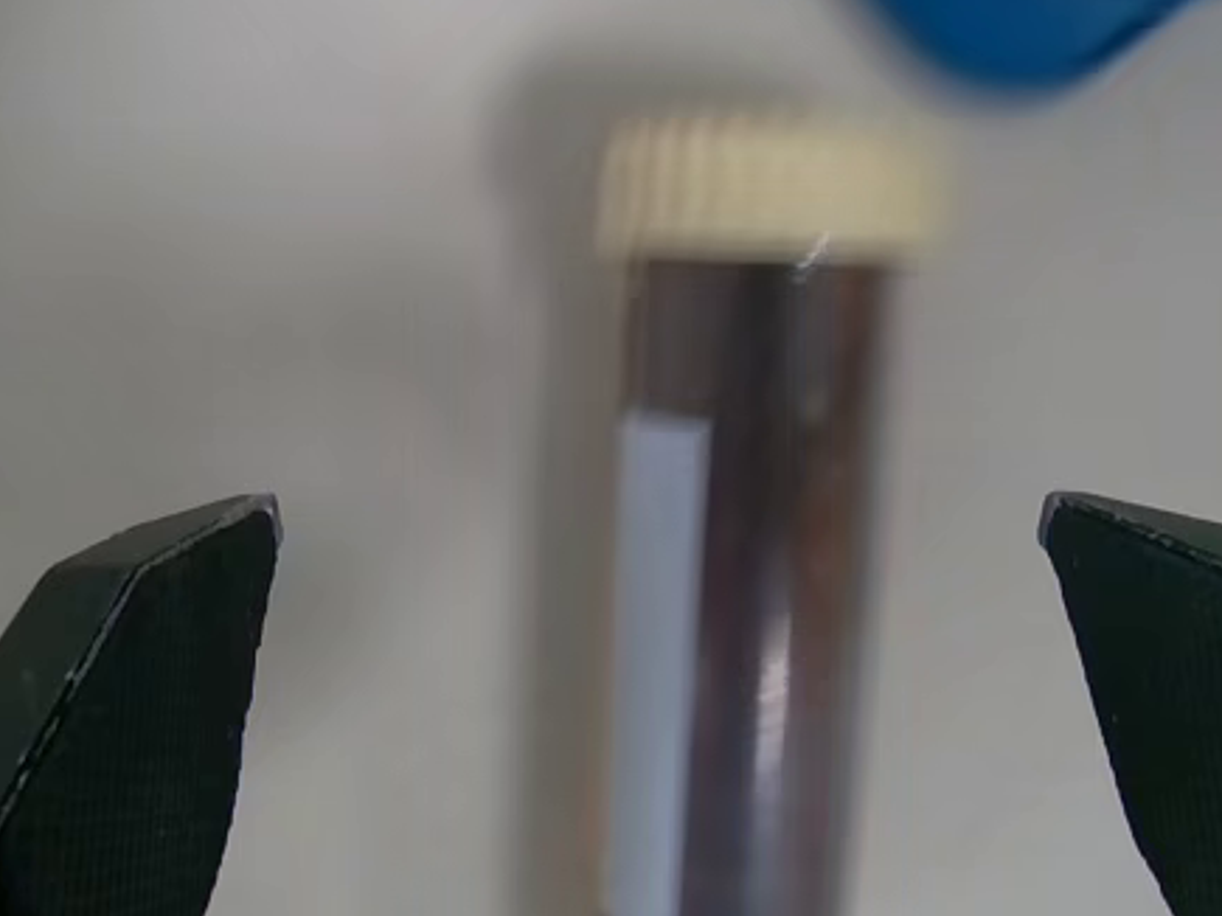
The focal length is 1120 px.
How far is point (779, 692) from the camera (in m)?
0.115
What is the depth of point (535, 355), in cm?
13.4
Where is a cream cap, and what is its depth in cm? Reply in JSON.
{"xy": [712, 186], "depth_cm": 10.7}
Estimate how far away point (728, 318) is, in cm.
11.0
